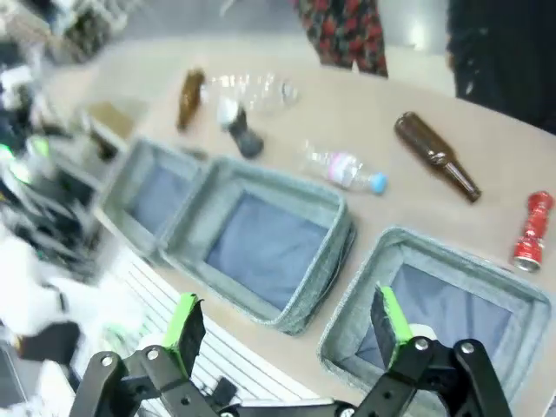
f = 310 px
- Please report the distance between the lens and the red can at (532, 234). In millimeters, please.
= 357
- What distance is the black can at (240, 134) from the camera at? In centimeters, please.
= 60.3
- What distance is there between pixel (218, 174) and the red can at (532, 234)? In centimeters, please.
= 56.5
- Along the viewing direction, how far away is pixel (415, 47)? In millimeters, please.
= 1556
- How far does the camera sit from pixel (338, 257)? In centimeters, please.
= 47.7
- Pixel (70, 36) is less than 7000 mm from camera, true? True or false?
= true
